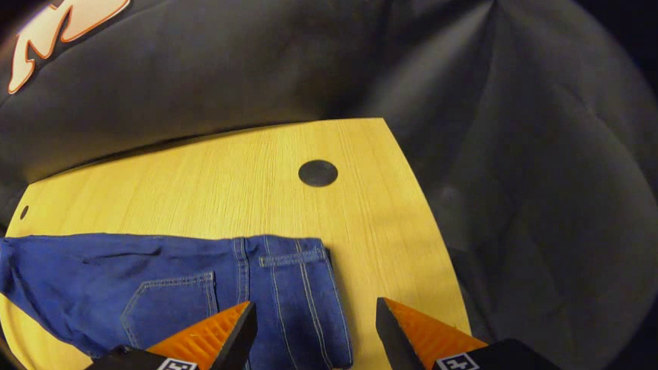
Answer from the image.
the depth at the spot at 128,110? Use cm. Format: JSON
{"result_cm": 27.7}
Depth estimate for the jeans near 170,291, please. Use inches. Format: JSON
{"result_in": 7.7}
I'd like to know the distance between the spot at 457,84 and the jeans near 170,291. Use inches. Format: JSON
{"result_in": 22.9}
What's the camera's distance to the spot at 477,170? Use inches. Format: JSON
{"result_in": 20.0}
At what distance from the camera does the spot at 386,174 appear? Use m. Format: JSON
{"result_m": 0.324}
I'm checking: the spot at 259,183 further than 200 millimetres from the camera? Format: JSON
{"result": true}
